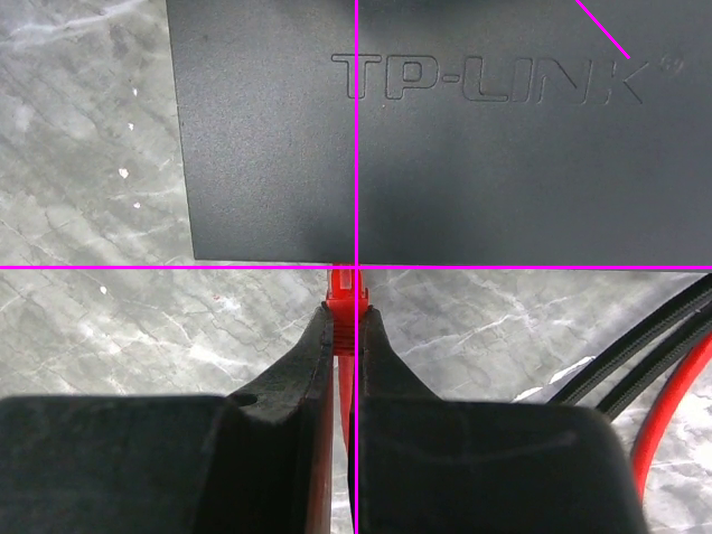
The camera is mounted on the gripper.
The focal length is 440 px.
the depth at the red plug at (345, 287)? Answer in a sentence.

From where the picture was taken, the red plug at (345, 287) is about 13.7 centimeters away.

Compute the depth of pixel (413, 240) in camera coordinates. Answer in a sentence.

The camera sees pixel (413, 240) at a depth of 12.1 centimeters.

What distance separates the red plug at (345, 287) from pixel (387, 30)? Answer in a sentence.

The Euclidean distance from the red plug at (345, 287) to pixel (387, 30) measures 7.2 centimeters.

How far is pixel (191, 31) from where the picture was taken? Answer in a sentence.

In camera coordinates, pixel (191, 31) has a depth of 10.8 centimeters.

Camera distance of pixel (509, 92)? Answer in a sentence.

The distance from the camera to pixel (509, 92) is 10.6 centimeters.

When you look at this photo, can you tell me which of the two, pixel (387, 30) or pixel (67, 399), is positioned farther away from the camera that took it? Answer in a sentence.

Of the two, pixel (387, 30) and pixel (67, 399), the farther is pixel (387, 30).

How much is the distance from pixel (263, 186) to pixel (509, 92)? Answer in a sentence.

Measured in 3D, the distance from pixel (263, 186) to pixel (509, 92) is 6.7 centimeters.

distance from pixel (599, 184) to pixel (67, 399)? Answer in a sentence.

distance from pixel (599, 184) to pixel (67, 399) is roughly 12.1 centimeters

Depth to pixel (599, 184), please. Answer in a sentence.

From where the picture was taken, pixel (599, 184) is about 11.3 centimeters away.

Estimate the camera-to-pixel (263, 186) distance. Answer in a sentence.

The estimated depth of pixel (263, 186) from the camera is 11.8 centimeters.

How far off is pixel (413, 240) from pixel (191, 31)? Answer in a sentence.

The estimated distance from pixel (413, 240) to pixel (191, 31) is 7.7 centimeters.

